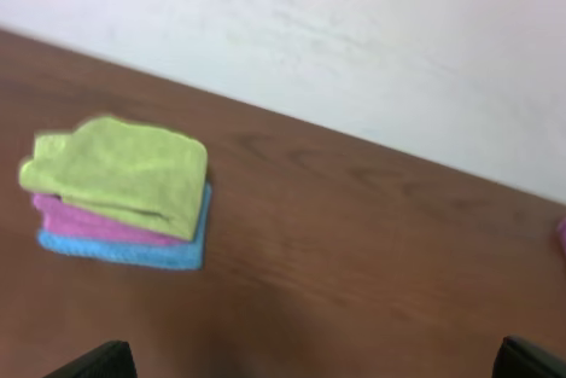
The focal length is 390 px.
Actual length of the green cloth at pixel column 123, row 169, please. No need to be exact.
18 centimetres
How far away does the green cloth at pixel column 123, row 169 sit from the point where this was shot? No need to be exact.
39 centimetres
